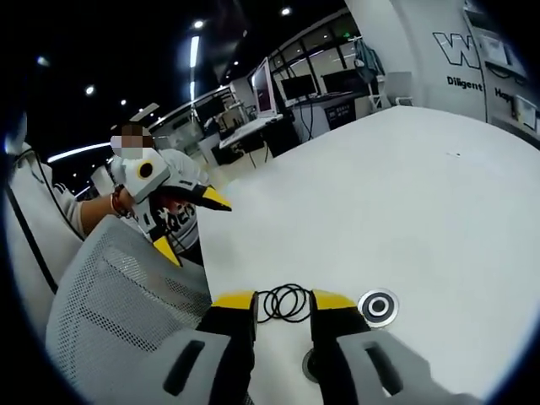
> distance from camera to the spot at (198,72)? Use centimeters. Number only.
312.5
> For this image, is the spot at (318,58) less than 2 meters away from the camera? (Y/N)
N.
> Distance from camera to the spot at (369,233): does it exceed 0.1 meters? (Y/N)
Y.
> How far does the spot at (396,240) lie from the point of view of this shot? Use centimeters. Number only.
19.1
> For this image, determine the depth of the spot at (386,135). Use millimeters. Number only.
451
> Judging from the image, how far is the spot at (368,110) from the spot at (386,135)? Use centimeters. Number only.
204.9
